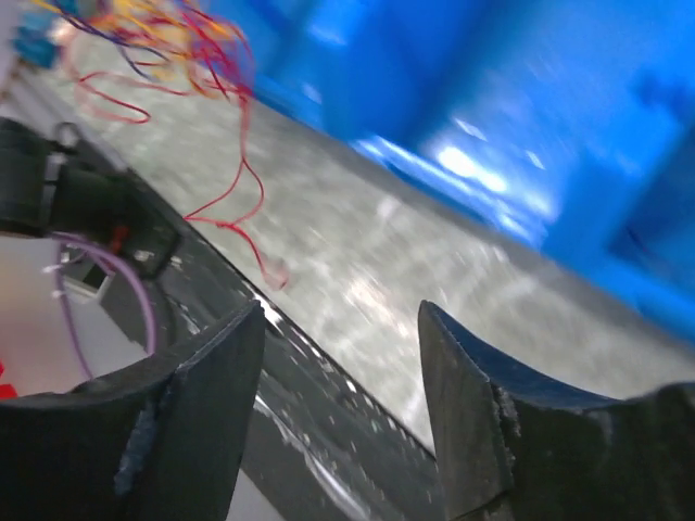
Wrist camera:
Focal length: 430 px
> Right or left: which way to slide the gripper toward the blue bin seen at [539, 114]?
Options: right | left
right
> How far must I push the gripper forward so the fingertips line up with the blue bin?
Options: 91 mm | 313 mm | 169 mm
169 mm
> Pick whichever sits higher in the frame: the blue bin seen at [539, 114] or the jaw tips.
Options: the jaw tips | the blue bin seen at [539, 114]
the blue bin seen at [539, 114]
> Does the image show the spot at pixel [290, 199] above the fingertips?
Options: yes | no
yes
